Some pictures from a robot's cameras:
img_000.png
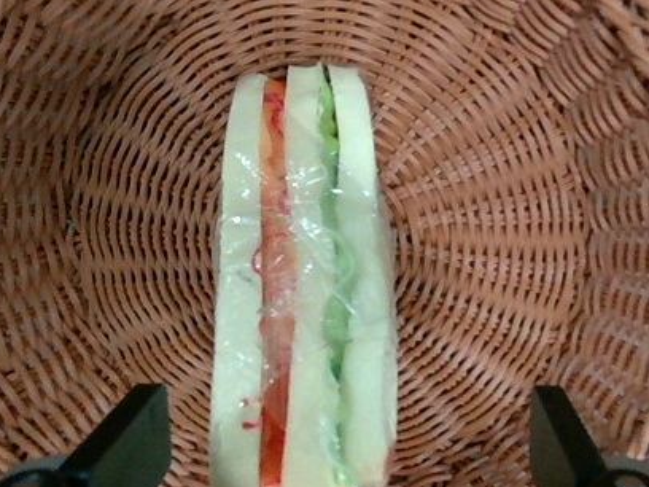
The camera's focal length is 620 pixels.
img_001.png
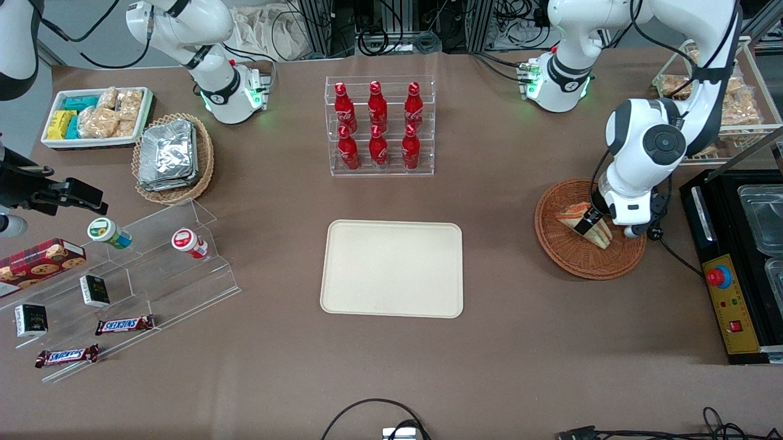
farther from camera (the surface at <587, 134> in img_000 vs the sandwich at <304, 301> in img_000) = the surface at <587, 134> in img_000
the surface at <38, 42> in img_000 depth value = 236 mm
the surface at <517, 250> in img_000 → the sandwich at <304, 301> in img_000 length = 107 mm
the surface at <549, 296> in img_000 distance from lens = 244 mm
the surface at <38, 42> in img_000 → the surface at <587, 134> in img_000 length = 208 mm
